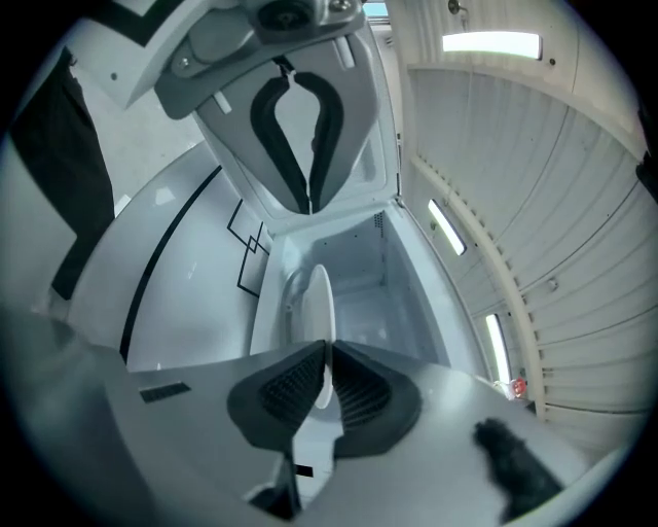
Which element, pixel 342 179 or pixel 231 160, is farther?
pixel 231 160

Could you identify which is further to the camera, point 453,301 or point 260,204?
point 260,204

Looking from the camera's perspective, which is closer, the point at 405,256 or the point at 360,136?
the point at 360,136

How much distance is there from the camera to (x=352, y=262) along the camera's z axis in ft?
1.27

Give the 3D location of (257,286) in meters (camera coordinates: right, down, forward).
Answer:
(-0.126, 0.039, 0.250)

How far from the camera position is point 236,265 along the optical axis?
0.699 ft

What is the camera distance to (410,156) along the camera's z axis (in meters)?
2.83

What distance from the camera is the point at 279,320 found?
0.655 feet

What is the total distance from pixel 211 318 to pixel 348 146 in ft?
0.70

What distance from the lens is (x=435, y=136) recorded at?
193.9 cm

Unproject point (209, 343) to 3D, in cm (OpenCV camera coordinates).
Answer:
(-13.4, 8.7, 13.5)

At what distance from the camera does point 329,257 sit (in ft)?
1.19

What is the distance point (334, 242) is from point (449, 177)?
3018mm

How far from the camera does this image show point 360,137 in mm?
83

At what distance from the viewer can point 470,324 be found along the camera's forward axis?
11.4 centimetres

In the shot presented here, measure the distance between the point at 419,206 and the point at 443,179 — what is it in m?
1.12

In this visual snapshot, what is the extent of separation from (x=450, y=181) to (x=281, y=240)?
10.147ft
